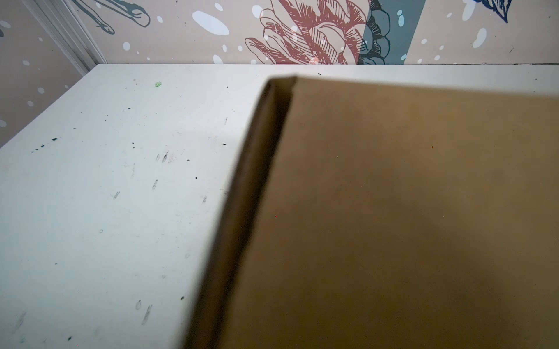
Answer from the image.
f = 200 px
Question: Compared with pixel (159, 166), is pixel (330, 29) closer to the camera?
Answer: no

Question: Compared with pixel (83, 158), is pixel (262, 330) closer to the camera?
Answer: yes

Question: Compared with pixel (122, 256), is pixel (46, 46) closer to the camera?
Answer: no

